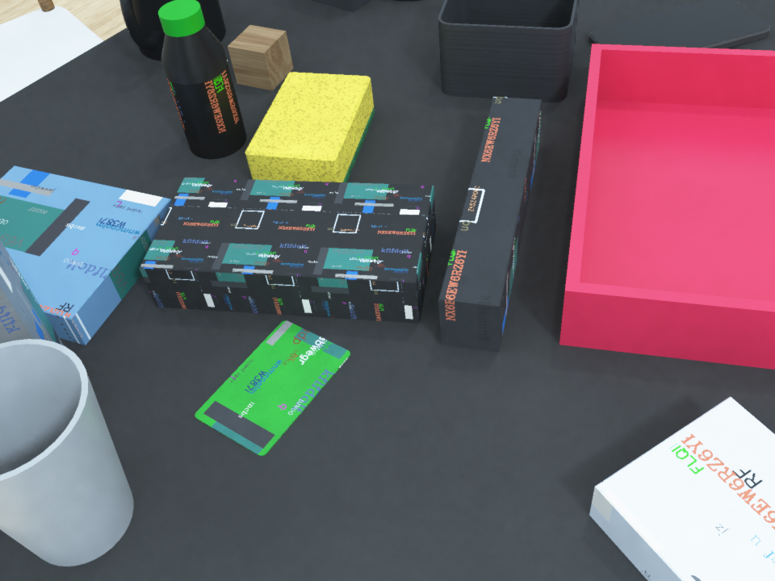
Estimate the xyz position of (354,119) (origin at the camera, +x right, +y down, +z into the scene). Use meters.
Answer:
(-0.025, -0.129, 0.614)

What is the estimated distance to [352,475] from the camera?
0.444 m

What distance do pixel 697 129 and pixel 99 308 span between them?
1.470ft

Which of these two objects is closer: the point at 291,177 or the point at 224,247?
the point at 224,247

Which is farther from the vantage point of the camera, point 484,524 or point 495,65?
point 495,65

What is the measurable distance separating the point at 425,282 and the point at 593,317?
0.114 m

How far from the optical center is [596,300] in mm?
457

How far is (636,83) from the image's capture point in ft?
2.078

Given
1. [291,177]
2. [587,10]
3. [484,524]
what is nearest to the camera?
[484,524]

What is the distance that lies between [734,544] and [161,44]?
62.2cm

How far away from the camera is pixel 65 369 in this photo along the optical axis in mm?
396

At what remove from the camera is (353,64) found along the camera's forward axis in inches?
28.51

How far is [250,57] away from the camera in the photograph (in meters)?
0.691

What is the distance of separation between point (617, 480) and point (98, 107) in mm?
546

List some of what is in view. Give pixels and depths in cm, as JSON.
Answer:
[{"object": "box", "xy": [295, 248], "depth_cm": 51.3}, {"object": "cup", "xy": [71, 475], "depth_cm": 36.8}]

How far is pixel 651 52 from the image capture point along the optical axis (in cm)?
61.2

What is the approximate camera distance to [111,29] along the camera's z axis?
2.613 m

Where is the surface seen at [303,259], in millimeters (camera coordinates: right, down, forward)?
(-52, -19, 506)
